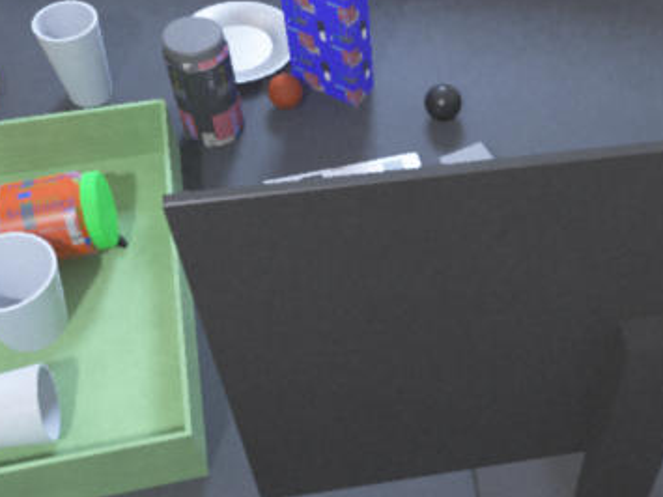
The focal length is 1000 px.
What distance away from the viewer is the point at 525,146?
110.6 centimetres

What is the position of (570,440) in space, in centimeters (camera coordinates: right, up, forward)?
(18.6, -15.0, 75.8)

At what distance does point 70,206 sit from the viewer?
98.8 cm

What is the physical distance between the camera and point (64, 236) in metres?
0.993

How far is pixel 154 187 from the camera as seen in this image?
43.57 inches

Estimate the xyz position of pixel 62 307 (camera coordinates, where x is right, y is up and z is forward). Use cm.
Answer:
(-24.6, -5.5, 98.2)

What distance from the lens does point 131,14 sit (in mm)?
1295

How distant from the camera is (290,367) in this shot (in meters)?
0.634

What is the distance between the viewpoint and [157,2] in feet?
4.282

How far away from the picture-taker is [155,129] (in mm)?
1112

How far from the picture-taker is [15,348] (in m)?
0.986
